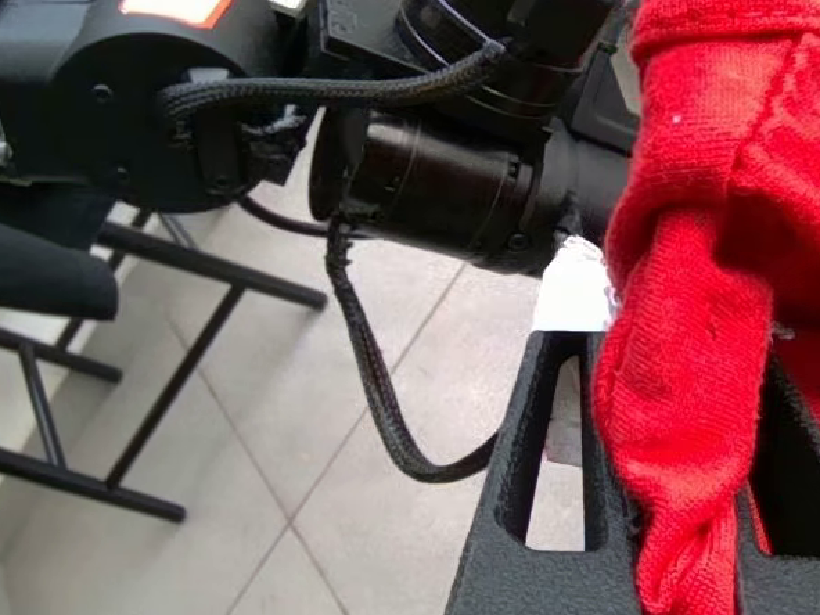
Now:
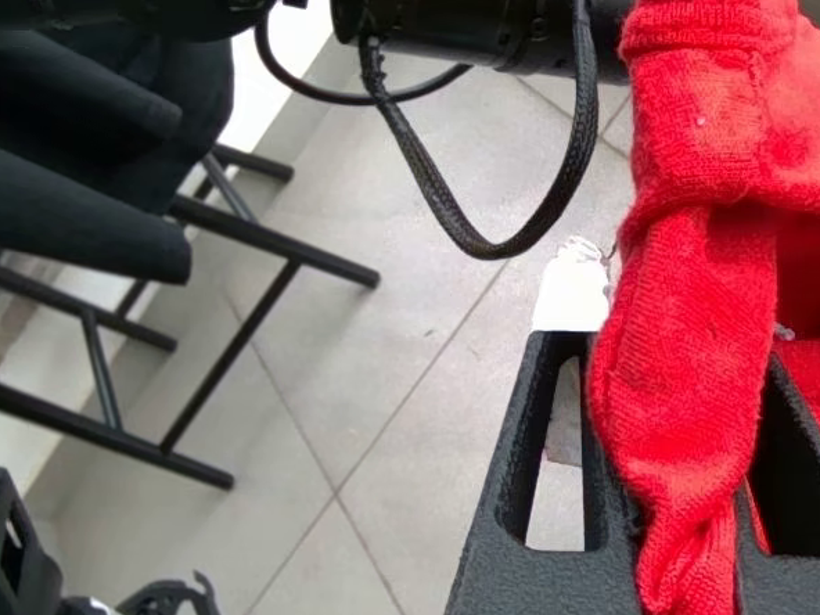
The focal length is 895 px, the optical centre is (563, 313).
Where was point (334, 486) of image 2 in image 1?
[288, 514]
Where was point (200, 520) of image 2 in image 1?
[151, 554]
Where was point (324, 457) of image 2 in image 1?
[277, 485]
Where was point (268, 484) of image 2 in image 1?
[220, 514]
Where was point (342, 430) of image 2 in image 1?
[294, 456]
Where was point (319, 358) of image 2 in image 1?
[268, 383]
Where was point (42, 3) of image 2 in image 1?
moved
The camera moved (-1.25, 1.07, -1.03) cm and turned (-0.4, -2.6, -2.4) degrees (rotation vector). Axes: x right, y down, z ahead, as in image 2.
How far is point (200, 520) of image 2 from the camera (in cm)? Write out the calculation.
Same point in image 1: (151, 554)
Lens distortion: small
Without the rotation = (151, 554) rotated by (0.4, 2.6, 2.4) degrees = (191, 526)
Shift in x = 191 - 200 = -9 px, too small to triangulate
Depth by eye ≈ 145.5 cm
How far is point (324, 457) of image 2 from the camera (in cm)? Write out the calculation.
Same point in image 1: (277, 485)
Lens distortion: small
Without the rotation = (277, 485) rotated by (0.4, 2.6, 2.4) degrees = (315, 465)
Shift in x = 315 - 324 = -9 px, too small to triangulate
Depth by eye ≈ 132.1 cm
